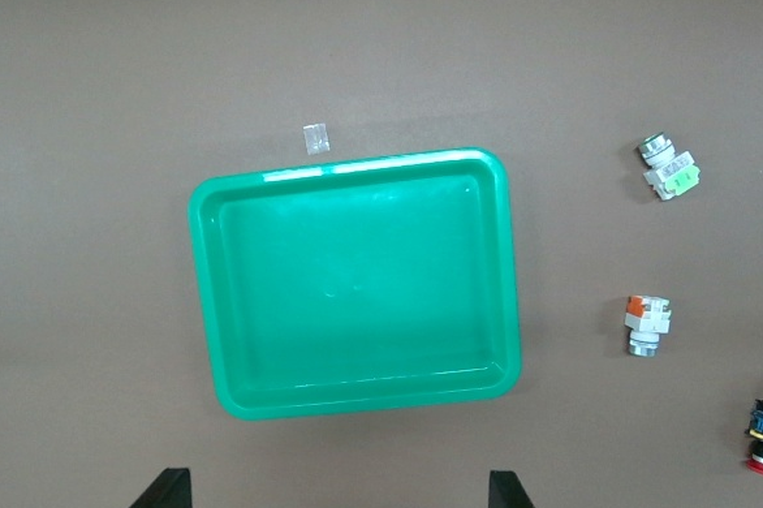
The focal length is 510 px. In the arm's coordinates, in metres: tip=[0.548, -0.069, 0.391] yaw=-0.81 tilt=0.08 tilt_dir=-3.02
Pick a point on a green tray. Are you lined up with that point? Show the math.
Green tray: pixel (207, 300)
Going straight down, the gripper lands at: (383, 289)
Error right in the image: about -0.189 m
Error up in the image: about -0.004 m
Image right, in the arm's axes = (cos(yaw), sin(yaw)) = (cos(-0.81), sin(-0.81)) = (0.689, -0.724)
Image up, in the arm's axes = (-sin(yaw), cos(yaw)) = (0.724, 0.689)
Move = error right * image right + error up * image up = -0.189 * (0.689, -0.724) + (-0.004) * (0.724, 0.689) = (-0.133, 0.134) m
Target = tip + move = (0.548, -0.069) + (-0.133, 0.134) = (0.415, 0.065) m
Distance to move = sqrt((-0.133)^2 + 0.134^2) = 0.189 m
Lined up (within 0.02 m)? 0.189 >= 0.02, so no
